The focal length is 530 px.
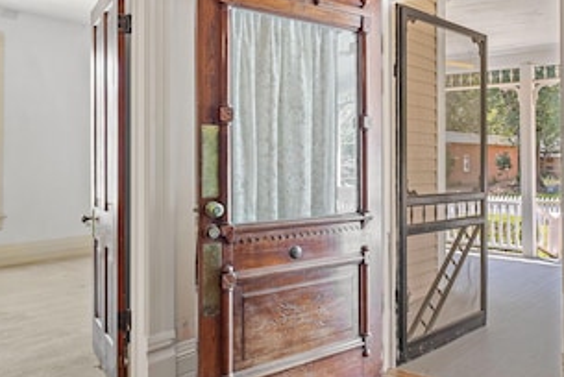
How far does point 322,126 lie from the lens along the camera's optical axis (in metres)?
2.88

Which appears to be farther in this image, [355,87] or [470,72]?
[470,72]

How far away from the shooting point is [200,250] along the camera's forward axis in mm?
2481

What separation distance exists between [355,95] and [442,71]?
132 cm

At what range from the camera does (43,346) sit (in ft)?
13.3

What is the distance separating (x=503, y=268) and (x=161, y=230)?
4.65m

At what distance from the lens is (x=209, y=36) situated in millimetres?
2432

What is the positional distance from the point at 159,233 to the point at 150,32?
3.41 ft

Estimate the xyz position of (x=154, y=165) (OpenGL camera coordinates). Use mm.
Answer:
(-623, 131, -2905)

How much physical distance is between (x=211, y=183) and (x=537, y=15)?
4743 millimetres

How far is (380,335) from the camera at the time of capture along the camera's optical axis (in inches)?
120

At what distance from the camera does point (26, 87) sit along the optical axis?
6983 mm

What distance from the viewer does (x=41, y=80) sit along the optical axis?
23.2 feet

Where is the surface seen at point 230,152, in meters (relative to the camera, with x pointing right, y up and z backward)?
(-0.22, 0.18, -2.55)

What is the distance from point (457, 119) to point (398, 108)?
110cm

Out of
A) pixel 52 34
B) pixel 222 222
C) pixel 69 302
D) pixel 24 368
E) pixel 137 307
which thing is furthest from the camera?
pixel 52 34

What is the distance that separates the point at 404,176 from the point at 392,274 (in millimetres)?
600

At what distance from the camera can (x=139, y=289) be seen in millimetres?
2961

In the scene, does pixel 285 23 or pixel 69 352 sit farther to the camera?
pixel 69 352

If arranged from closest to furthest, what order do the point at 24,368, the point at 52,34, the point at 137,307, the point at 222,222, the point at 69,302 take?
the point at 222,222 < the point at 137,307 < the point at 24,368 < the point at 69,302 < the point at 52,34

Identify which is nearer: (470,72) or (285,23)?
(285,23)

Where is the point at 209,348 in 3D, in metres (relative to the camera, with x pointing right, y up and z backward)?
(-0.29, -0.70, -2.50)

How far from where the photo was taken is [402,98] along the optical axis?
10.3 ft
